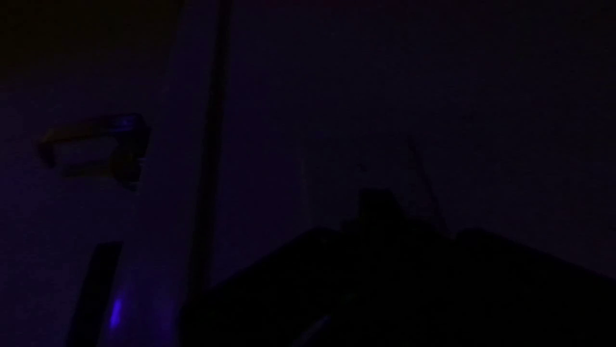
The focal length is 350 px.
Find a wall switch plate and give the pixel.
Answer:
[332, 193]

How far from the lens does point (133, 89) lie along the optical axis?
0.480 metres

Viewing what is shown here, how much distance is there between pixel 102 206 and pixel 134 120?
9.9 centimetres

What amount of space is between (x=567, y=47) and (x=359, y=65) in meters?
0.158

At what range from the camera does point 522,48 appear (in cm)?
27.0

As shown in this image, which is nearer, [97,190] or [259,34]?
[259,34]

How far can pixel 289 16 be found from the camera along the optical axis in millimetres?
314

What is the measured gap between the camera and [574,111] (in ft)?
0.745

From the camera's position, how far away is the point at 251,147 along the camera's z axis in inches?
8.48

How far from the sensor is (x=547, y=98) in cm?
23.5

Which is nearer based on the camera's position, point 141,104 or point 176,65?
point 176,65

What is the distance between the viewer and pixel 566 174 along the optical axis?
19.8 centimetres

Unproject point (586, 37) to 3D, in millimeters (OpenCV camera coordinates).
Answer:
(213, -106, 273)

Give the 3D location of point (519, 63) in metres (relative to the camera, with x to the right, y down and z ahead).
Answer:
(0.153, -0.082, 0.259)

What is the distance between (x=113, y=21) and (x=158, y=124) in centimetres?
48.8

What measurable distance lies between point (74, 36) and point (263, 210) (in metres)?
0.581

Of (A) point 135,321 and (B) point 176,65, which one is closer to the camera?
(A) point 135,321

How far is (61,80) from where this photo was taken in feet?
1.666
